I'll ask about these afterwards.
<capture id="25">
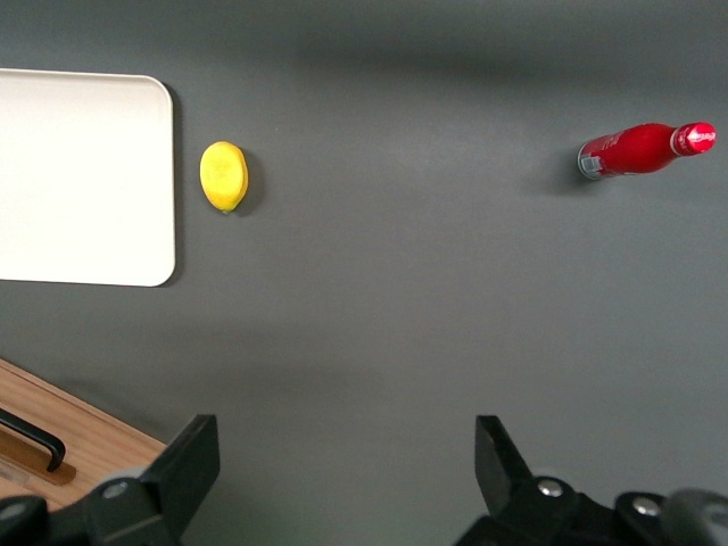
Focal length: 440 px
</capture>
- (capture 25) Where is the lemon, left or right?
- left
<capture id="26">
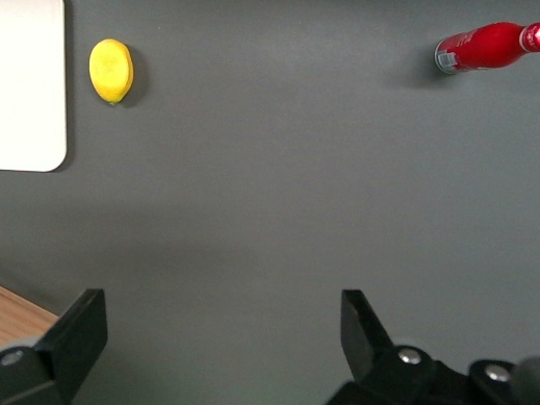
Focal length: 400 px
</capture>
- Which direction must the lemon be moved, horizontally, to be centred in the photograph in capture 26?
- right
